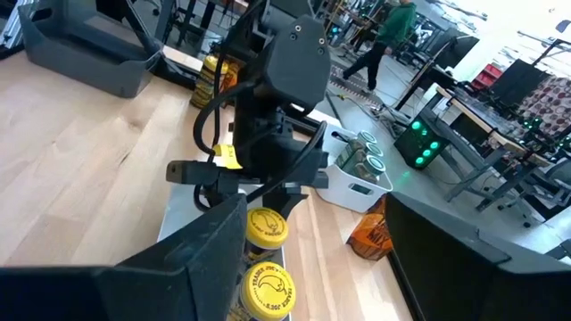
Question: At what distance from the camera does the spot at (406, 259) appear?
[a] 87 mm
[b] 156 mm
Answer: a

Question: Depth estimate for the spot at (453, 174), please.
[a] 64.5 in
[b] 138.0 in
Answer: b

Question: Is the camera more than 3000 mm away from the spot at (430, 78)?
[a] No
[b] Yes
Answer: b

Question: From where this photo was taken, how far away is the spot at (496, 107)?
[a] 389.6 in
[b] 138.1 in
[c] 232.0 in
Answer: b

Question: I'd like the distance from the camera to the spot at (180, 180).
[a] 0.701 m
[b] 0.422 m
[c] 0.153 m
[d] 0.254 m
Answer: d

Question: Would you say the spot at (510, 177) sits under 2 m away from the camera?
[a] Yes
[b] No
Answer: b

